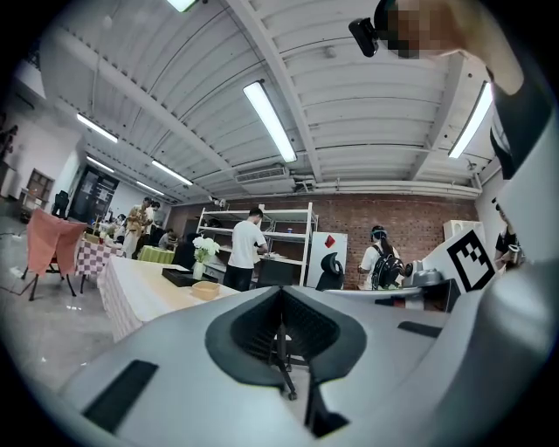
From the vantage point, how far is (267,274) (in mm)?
1734

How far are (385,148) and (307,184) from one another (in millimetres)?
1589

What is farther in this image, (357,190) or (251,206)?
(251,206)

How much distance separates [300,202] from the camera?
297.5 centimetres

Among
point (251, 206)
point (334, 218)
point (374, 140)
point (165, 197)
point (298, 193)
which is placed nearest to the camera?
point (374, 140)

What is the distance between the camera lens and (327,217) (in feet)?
8.598

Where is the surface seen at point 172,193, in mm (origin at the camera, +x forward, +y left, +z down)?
(4430, 4355, -1197)

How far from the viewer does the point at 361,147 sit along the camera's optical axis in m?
1.725

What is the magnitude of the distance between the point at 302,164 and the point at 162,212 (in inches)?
239.78

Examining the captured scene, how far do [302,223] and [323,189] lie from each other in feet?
2.730

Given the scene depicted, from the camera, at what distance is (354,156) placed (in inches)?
79.03

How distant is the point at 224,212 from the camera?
2952mm

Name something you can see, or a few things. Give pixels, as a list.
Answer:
- container (206,291)

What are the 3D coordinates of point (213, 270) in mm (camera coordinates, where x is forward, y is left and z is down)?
(2725, 1506, 1086)

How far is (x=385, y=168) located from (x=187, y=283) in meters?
3.234

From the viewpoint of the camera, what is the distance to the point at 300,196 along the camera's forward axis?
301.8 centimetres

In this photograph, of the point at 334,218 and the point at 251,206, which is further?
the point at 251,206

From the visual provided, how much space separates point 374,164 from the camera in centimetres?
203.9
